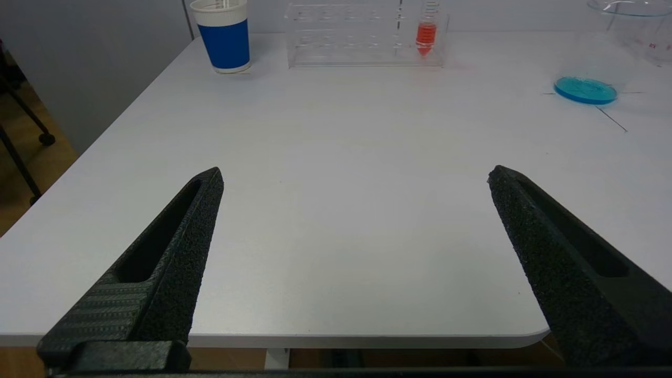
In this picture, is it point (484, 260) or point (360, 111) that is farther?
point (360, 111)

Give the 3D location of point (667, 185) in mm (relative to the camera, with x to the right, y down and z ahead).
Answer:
(297, -1, 299)

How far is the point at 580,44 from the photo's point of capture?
0.398 meters

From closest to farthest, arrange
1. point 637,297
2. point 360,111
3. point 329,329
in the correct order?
point 637,297
point 329,329
point 360,111

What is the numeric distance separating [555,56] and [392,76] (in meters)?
0.276

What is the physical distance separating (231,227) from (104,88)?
760 millimetres

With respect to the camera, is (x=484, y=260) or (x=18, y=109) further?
(x=18, y=109)

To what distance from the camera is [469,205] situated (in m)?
0.286

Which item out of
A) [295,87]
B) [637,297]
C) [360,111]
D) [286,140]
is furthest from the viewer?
[295,87]

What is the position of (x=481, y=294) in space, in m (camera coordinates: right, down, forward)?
(0.099, 0.072, 0.223)

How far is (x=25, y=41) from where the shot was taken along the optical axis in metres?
0.737

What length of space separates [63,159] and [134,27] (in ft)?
4.249

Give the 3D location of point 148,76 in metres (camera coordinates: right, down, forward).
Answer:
(-0.425, -0.255, 0.778)

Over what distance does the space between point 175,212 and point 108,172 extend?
0.296 m

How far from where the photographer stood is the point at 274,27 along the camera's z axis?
657 millimetres

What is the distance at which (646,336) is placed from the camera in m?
0.062

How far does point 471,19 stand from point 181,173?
23.33 inches

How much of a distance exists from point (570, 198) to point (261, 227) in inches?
10.40

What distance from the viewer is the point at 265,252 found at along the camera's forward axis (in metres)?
0.254

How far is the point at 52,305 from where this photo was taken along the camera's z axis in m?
0.224

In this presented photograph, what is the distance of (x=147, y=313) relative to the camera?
69mm

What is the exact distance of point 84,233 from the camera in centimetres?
27.2

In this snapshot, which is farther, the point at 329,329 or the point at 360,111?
the point at 360,111
